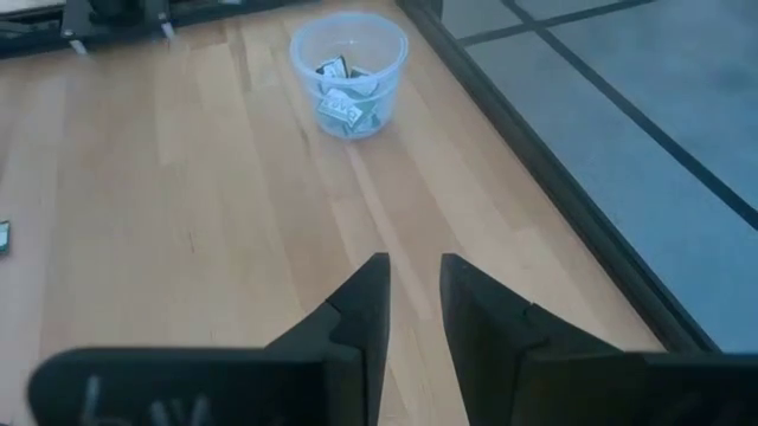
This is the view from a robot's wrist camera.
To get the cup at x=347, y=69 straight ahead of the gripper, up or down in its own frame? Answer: Up.
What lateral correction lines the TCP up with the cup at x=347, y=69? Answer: Left 4.4 centimeters.
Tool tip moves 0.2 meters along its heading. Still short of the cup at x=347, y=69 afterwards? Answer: Yes.
